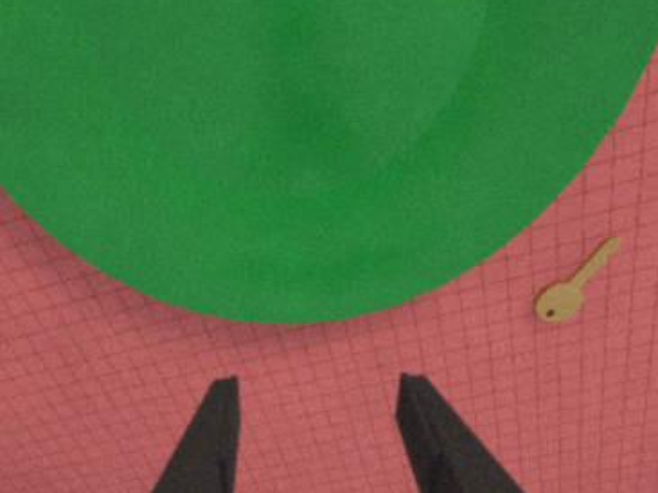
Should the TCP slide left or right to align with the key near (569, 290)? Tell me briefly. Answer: My answer: right.
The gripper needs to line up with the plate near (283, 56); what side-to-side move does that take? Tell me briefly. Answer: About 0.8 cm left.
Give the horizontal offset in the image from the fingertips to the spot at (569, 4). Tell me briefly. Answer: That's 8.6 cm right.
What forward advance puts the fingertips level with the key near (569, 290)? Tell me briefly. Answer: About 9.1 cm, forward only.
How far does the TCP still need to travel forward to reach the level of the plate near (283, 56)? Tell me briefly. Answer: Something like 9.1 cm.
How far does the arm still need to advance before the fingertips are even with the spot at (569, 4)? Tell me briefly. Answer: Around 8.0 cm to go.
